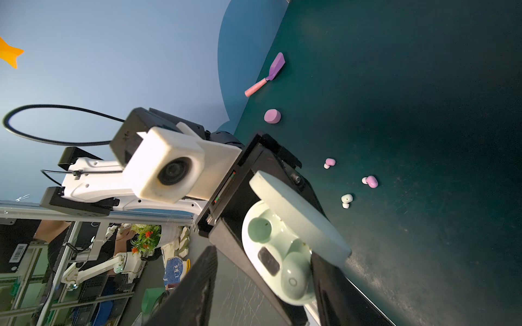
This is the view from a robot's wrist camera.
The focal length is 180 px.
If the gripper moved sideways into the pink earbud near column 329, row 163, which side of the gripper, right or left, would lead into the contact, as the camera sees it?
right
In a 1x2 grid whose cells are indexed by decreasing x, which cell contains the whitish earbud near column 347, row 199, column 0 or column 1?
column 0
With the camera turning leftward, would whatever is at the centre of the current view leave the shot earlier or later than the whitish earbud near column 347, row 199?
later
